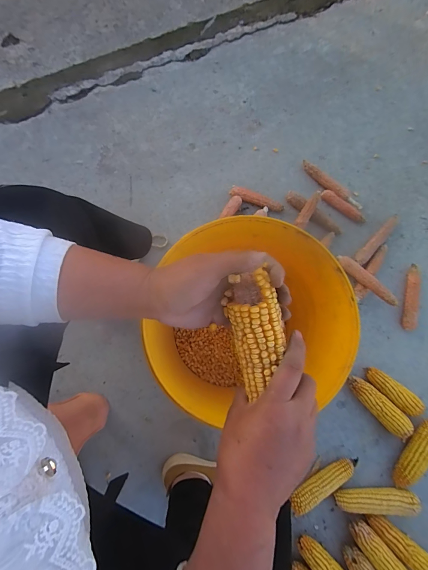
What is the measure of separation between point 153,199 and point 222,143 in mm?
261

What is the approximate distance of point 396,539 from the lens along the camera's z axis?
0.602 m

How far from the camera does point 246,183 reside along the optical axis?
2.662 feet

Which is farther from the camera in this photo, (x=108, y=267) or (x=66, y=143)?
(x=66, y=143)

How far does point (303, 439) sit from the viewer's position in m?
0.247

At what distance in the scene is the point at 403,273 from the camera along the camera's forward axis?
77.5cm

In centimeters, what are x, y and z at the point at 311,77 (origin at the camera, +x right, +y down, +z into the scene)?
(29.7, -63.6, 88.8)

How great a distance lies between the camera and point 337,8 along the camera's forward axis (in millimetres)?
948

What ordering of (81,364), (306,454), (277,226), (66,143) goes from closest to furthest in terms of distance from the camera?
(306,454)
(277,226)
(81,364)
(66,143)

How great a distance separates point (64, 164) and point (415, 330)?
102.8 centimetres

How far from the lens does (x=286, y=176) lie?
2.673 ft

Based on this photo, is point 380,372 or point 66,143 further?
point 66,143

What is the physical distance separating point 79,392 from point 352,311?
24.19 inches

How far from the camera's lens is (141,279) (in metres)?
0.262

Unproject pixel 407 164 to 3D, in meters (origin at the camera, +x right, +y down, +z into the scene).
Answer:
(0.567, -0.353, 0.849)

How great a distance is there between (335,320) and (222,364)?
271 millimetres

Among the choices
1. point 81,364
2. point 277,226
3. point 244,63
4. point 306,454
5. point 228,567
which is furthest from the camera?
point 244,63

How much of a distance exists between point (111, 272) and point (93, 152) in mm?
686

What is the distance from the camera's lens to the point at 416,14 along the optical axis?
972 mm

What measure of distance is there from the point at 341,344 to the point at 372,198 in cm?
57.6

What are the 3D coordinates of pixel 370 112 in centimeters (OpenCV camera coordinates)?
(47.2, -52.2, 87.8)

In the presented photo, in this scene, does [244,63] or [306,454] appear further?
[244,63]

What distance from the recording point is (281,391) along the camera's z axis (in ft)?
0.822
